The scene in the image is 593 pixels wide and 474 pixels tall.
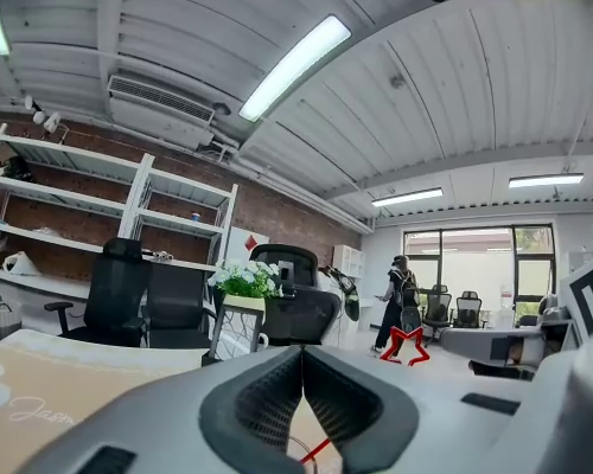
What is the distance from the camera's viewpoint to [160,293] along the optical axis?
1153 millimetres

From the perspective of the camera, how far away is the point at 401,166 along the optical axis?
2403 mm

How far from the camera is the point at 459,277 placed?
9.543 feet

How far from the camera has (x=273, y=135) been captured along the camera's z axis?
227.8cm

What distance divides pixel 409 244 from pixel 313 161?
3068 millimetres

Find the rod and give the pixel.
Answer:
(319, 447)

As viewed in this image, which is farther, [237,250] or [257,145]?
[257,145]

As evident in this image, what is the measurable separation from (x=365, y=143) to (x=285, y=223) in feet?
5.824

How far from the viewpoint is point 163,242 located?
187.4 centimetres

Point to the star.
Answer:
(405, 345)

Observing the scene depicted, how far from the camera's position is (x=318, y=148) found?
2.426m

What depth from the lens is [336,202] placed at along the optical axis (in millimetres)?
3968

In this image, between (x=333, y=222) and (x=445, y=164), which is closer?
(x=445, y=164)

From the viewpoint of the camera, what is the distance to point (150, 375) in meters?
0.232

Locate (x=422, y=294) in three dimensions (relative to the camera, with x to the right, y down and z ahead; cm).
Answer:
(276.2, 119.3, 326.9)

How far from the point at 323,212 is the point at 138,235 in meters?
3.189

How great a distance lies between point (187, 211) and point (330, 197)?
2502mm

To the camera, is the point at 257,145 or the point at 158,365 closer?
the point at 158,365

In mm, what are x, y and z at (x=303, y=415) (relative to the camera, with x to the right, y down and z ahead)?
(10, 307, 220)
